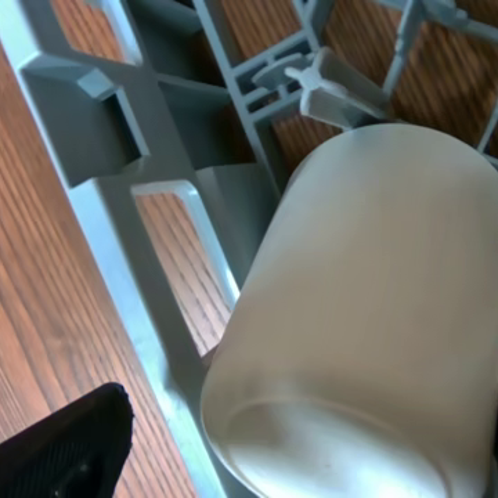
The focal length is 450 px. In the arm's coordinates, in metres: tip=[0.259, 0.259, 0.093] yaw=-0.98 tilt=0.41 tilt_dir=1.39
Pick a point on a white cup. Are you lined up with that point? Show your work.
White cup: pixel (350, 393)
Where the gripper would land: (309, 409)
Gap right in the picture ≈ 0.012 m
Gap up in the picture ≈ 0.012 m
Picture right, in the arm's axes = (cos(yaw), sin(yaw)) = (cos(-0.98), sin(-0.98)) = (0.557, -0.830)
Picture up, in the arm's axes = (-sin(yaw), cos(yaw)) = (0.830, 0.557)
Move = gap right × picture right + gap up × picture up = 0.012 × (0.557, -0.830) + 0.012 × (0.830, 0.557) = (0.017, -0.003) m
New position = tip + move = (0.259, 0.259) + (0.017, -0.003) = (0.276, 0.256) m
Length of the move = √(0.017² + (-0.003)²) = 0.017 m
Lined up (within 0.02 m)? 0.017 < 0.02, so yes
